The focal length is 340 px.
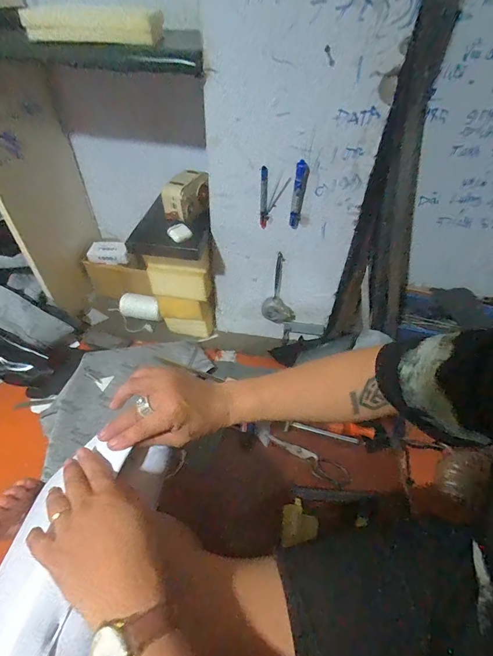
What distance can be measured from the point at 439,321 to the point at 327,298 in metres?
0.420

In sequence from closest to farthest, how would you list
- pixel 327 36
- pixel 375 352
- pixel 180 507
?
pixel 375 352 → pixel 327 36 → pixel 180 507

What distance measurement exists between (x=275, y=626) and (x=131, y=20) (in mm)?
848

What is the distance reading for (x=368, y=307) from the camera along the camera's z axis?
86.4 centimetres

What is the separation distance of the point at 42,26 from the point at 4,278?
0.617 metres

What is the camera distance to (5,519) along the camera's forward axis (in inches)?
19.74

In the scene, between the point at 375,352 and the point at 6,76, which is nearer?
the point at 375,352

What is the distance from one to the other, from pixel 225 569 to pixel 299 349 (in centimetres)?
67.3

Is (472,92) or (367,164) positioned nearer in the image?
(367,164)

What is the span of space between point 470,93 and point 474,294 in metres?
0.533

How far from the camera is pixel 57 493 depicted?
0.363 m

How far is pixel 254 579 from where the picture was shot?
0.370 metres

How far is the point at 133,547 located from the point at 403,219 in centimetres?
88.0

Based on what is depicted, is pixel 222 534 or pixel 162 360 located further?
pixel 162 360

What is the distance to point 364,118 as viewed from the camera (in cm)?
58.8

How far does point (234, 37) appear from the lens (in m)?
0.530

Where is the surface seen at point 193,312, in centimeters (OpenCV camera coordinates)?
(-13.9, -4.1, 89.6)

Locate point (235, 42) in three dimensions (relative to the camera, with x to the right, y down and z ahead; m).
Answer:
(-0.017, -0.449, 0.532)

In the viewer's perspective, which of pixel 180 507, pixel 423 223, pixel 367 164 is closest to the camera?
pixel 367 164

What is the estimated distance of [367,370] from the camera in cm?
41.0

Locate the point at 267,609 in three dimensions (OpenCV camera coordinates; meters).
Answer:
(0.021, 0.287, 0.345)

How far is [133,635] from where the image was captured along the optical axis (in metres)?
0.242

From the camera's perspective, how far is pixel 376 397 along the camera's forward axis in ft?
1.331
